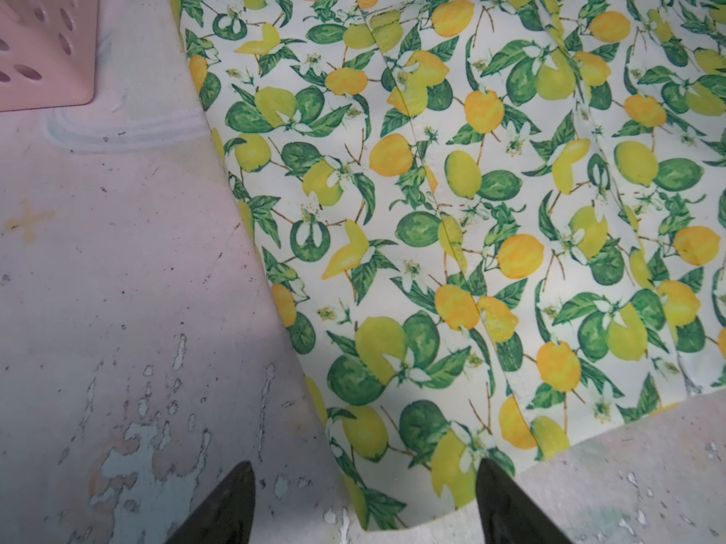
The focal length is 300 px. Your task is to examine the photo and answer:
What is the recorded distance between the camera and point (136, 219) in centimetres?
16.4

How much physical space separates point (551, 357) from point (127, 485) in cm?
20.6

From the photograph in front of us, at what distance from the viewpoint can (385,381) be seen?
139 millimetres

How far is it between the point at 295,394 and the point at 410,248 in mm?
89

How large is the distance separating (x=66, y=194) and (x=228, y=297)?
0.335 ft

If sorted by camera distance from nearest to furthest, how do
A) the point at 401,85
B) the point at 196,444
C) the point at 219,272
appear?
1. the point at 196,444
2. the point at 219,272
3. the point at 401,85

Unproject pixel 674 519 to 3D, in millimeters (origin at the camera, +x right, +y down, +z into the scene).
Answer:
(153, 113, 141)

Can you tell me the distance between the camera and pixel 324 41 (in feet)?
0.631

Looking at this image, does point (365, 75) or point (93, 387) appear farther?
point (365, 75)

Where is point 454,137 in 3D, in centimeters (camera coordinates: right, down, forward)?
(5.0, -6.8, 17.3)

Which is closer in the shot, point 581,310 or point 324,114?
point 581,310

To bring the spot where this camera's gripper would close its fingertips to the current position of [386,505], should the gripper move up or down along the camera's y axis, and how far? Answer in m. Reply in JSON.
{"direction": "down", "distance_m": 0.038}

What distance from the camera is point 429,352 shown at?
5.58 inches

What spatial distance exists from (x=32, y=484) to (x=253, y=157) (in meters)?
0.174

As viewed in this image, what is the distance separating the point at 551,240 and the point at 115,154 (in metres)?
0.238

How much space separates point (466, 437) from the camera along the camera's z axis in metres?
0.133

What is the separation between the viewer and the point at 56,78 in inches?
6.50

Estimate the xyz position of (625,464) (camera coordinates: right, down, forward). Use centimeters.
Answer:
(13.3, 9.1, 14.7)

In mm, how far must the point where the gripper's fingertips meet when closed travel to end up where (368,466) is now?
47

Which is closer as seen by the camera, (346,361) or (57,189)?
(346,361)

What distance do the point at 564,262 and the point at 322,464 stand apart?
152 millimetres

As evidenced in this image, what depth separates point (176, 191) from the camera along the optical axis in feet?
0.555

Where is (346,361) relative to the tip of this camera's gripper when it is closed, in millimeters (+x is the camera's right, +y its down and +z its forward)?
(-7, -18, 51)

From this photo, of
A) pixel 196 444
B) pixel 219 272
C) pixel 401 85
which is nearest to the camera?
pixel 196 444

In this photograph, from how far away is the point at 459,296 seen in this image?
152 millimetres

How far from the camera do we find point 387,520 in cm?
12.5

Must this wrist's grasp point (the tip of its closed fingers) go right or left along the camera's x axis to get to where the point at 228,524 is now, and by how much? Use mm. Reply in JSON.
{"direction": "left", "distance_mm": 32}
